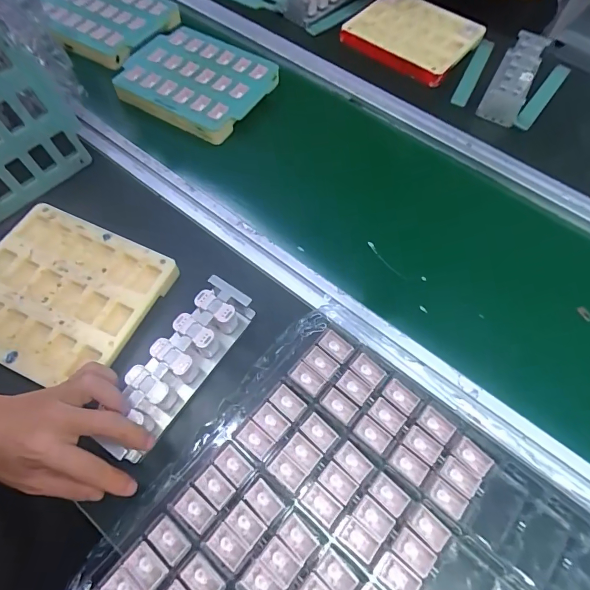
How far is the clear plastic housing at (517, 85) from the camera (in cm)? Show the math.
Endpoints: (537, 34), (492, 122)
True size ≈ 16.2 cm
Size in pixels = √((537 − 492)² + (122 − 34)²) = 99 px
Focal length ≈ 380 px
Depth = focal length × true size ÷ size in pixels = 380 × 16.2 ÷ 99 = 62.2 cm
